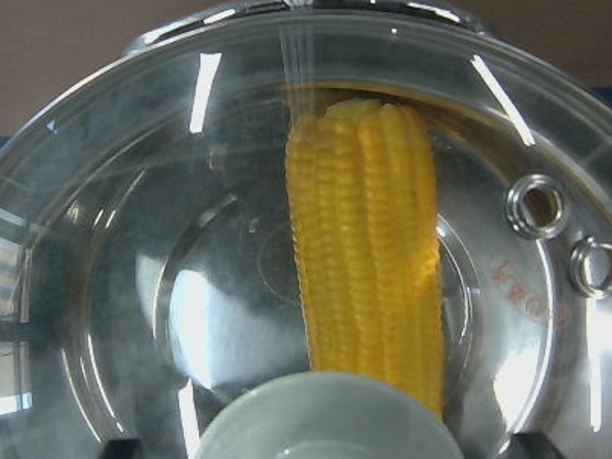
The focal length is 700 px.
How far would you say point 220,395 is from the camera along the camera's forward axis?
302 millimetres

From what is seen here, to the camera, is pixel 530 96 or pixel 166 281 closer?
pixel 530 96

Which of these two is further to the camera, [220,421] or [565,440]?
[565,440]

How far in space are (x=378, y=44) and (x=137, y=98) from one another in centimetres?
6.6

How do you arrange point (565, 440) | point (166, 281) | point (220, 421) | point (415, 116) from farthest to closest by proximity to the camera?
point (166, 281), point (565, 440), point (415, 116), point (220, 421)

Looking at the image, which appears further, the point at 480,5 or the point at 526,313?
the point at 480,5

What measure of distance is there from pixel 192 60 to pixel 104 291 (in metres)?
0.116

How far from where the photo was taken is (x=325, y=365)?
0.249 metres

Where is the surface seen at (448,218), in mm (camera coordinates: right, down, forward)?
(55, -5, 274)

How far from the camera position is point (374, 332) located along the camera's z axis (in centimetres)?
23.7

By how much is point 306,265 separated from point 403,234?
35 millimetres

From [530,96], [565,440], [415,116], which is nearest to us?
[530,96]

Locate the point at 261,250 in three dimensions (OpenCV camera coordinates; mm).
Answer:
(-18, 8, 292)

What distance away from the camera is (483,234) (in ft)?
0.891

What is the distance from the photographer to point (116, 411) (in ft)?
0.909

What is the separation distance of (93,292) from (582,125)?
17.5 cm

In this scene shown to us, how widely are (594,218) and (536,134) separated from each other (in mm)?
32

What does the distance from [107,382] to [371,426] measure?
0.144 m

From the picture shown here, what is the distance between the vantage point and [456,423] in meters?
0.296

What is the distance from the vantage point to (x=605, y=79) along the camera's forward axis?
30.9 centimetres

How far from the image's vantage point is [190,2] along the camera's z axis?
30.1 centimetres

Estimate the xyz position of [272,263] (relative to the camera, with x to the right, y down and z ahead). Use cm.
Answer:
(-1.4, 1.4, 29.4)

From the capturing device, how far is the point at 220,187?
10.81 inches
